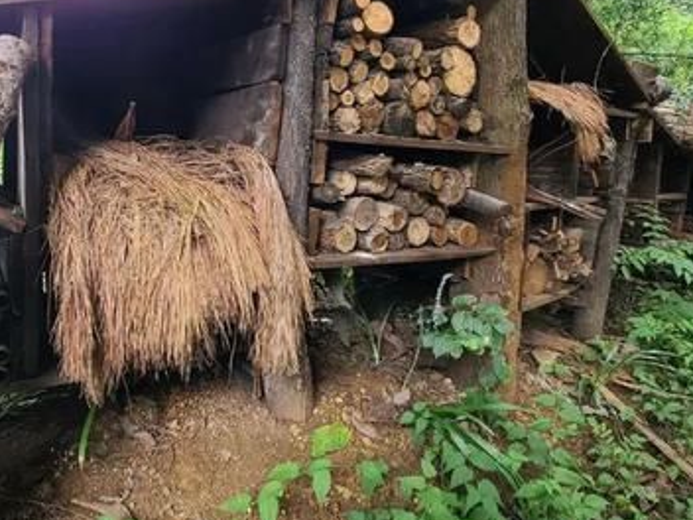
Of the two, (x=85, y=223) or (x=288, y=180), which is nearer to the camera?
(x=85, y=223)

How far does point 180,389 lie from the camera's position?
9.47 feet

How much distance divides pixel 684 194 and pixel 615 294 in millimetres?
1811

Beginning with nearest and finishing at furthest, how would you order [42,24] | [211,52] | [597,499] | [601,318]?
[42,24], [597,499], [211,52], [601,318]

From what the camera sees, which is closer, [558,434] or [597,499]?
[597,499]

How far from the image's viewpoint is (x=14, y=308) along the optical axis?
2.38m

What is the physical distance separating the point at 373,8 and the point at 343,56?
0.99 feet

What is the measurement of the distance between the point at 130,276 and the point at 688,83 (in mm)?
9186

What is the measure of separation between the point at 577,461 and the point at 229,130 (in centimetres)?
280

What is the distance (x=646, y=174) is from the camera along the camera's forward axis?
227 inches

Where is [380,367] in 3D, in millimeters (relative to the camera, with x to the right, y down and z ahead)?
(192, 676, 3498)

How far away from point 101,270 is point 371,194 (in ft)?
4.84

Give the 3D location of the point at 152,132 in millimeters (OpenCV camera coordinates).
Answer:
(-1482, -975, 3611)

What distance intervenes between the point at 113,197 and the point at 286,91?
104 cm

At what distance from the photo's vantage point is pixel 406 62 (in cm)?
285

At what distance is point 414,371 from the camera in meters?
3.56

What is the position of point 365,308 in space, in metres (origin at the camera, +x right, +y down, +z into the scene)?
(0.10, 0.32, 3.86)

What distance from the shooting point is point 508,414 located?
3.36 metres

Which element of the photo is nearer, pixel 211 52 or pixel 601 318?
pixel 211 52

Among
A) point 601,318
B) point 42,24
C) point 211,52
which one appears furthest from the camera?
point 601,318

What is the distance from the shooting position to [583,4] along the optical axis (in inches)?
143

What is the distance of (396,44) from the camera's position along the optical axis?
2822 millimetres

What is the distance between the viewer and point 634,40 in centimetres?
807
